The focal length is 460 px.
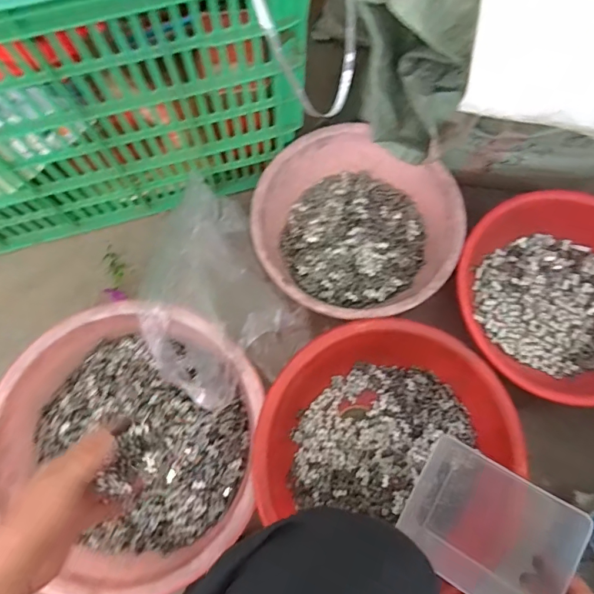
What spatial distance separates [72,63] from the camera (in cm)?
46.2

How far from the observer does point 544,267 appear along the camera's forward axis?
73.0cm

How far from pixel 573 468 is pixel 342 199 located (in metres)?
0.531

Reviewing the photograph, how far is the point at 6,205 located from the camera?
645 millimetres

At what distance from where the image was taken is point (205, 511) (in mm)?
595

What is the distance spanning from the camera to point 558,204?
0.693 meters

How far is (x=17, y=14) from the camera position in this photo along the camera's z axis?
0.383 meters

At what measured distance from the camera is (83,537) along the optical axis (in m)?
0.596

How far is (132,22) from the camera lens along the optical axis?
1.421ft

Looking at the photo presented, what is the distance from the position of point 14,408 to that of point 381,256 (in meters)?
0.549

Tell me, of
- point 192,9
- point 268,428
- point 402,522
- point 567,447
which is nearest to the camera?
point 192,9

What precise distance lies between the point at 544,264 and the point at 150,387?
2.053 ft

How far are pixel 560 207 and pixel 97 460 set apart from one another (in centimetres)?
69.8

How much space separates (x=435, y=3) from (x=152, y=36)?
10.68 inches

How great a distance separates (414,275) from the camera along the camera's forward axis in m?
0.714

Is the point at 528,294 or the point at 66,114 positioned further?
the point at 528,294

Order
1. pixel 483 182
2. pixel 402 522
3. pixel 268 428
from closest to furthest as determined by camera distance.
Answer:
pixel 402 522
pixel 268 428
pixel 483 182

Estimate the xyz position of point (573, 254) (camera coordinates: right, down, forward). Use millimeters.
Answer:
(438, -67, 726)

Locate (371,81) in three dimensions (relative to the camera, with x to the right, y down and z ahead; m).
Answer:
(0.081, -0.233, 0.497)

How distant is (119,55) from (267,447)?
0.459 metres

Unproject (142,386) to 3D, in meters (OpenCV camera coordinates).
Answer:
(-0.212, 0.123, 0.639)

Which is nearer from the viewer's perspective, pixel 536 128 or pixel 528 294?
pixel 536 128

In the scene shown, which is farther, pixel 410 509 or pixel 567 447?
pixel 567 447
